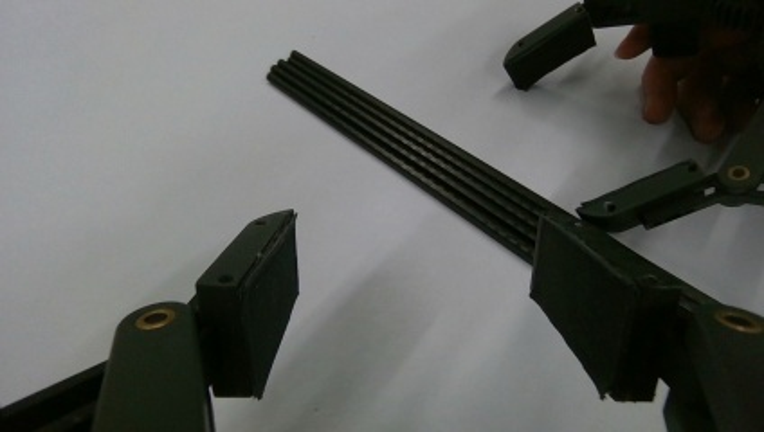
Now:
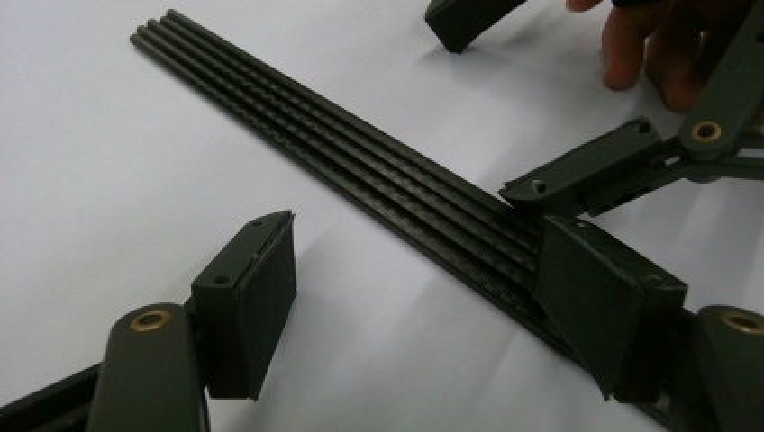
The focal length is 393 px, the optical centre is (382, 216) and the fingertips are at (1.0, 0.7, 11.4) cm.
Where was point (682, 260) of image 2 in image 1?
[713, 267]
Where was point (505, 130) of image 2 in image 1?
[567, 157]
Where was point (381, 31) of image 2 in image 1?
[461, 69]
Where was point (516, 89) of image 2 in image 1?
[572, 121]
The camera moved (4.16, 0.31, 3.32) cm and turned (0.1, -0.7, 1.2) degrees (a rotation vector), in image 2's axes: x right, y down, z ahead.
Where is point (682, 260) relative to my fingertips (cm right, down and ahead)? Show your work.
Same point in image 1: (713, 267)
Lens distortion: too large to triangulate
Depth ≈ 12.3 cm
Right of the camera = (x − centre x) × depth ÷ focal length = (682 − 382) × 12.3 ÷ 393 = 9.4 cm
Down from the camera = (y − centre y) × depth ÷ focal length = (260 − 216) × 12.3 ÷ 393 = 1.4 cm
Offset = (right, down, depth) − fingertips = (9.4, 1.4, 12.3) − (1.0, 0.7, 11.4) = (8.4, 0.7, 0.9) cm
Would the fingertips close on that exact spot? no
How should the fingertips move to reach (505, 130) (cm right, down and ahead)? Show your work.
Same point in image 1: (567, 157)
Lens distortion: small
Corrected for the turn = (567, 157) rotated by (-0.1, 0.7, -1.2) degrees = (572, 153)
Parallax in x = 572 − 505 = 67 px
Pixels from centre = 572 − 382 = 190 px
Depth = (focal length × move right − pixels from centre × move ahead) ÷ parallax = (393 × 4.16 − 190 × 3.32) ÷ 67 = (1634.88 − 630.8) ÷ 67 = 1004.08 ÷ 67 = 15.0 cm
Right of the camera = (x − centre x) × depth ÷ focal length = (505 − 382) × 15.0 ÷ 393 = 4.7 cm
Down from the camera = (y − centre y) × depth ÷ focal length = (130 − 216) × 15.0 ÷ 393 = -3.3 cm
Offset = (right, down, depth) − fingertips = (4.7, -3.3, 15.0) − (1.0, 0.7, 11.4) = (3.7, -4.0, 3.6) cm
Would the fingertips close on that exact spot? no
